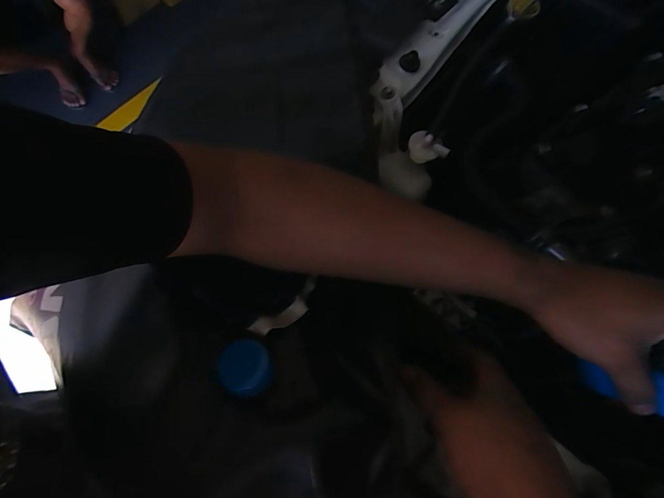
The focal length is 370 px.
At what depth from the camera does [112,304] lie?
0.306 metres

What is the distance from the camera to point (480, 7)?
0.534 metres

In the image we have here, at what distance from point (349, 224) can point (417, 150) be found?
0.763ft

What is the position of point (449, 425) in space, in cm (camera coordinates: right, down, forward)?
(7.3, 11.3, 24.7)

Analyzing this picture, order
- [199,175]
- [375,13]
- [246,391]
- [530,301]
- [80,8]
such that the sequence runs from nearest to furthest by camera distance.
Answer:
[199,175], [246,391], [530,301], [375,13], [80,8]

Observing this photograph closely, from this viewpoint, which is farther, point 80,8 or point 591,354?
point 80,8

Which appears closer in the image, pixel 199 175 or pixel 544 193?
pixel 199 175

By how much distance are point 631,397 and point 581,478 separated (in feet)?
0.615

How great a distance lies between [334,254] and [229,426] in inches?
5.73

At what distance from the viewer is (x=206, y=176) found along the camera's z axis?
9.62 inches

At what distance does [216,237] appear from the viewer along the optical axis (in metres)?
0.256

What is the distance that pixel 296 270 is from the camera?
303mm

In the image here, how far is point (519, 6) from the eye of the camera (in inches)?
19.97

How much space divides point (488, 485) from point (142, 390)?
250mm

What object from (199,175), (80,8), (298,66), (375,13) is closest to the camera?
(199,175)

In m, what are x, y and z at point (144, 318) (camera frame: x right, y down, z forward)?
(-0.158, 0.059, 0.298)

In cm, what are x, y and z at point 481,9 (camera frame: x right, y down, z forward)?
(20.1, -32.8, 53.4)

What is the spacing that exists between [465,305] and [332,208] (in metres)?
0.352

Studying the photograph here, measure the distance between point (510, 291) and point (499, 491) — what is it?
0.459 feet

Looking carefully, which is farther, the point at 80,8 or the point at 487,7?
the point at 80,8

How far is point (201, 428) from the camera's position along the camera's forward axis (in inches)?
10.32

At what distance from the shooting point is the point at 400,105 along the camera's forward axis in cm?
46.1

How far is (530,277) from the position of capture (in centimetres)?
28.6
